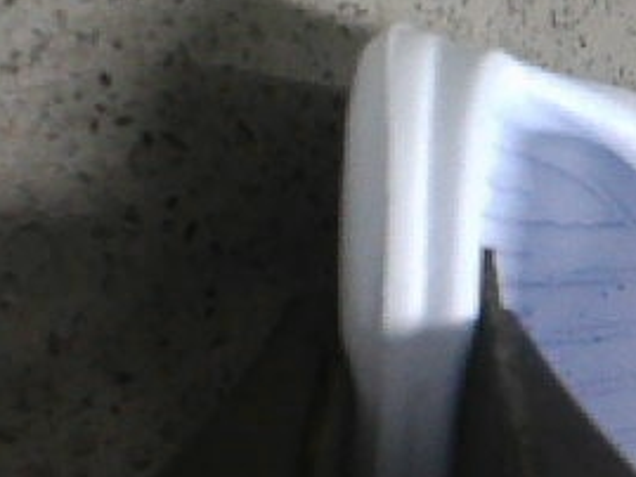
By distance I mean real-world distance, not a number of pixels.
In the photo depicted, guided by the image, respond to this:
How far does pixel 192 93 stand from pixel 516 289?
6.5 centimetres

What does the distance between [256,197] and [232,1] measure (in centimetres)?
2.5

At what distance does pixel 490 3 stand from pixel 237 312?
0.079m

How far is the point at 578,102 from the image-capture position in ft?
0.495

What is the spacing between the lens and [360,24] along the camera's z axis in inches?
6.62

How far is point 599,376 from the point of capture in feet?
0.600

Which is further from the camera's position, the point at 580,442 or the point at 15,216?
the point at 15,216

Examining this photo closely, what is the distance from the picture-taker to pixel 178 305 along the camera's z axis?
0.141 meters

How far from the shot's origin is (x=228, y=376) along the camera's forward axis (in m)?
0.147

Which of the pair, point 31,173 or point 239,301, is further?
point 239,301

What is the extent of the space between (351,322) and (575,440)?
0.096ft

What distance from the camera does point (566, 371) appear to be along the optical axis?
183mm

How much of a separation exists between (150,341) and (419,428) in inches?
1.54

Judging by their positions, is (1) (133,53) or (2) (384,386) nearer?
(2) (384,386)

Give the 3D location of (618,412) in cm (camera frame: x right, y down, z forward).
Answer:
(4.7, 2.7, 18.3)

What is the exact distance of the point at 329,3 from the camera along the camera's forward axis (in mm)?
163

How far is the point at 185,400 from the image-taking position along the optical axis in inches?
5.59

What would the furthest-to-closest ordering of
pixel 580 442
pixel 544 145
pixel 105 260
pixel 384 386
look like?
1. pixel 544 145
2. pixel 105 260
3. pixel 384 386
4. pixel 580 442

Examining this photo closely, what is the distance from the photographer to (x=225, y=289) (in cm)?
14.7

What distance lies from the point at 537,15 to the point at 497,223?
0.051 metres

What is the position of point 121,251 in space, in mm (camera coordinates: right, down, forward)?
(-22, 1, 134)

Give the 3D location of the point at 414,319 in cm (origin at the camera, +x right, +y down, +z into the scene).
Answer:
(0.9, 0.8, 11.3)

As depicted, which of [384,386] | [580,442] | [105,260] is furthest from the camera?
[105,260]
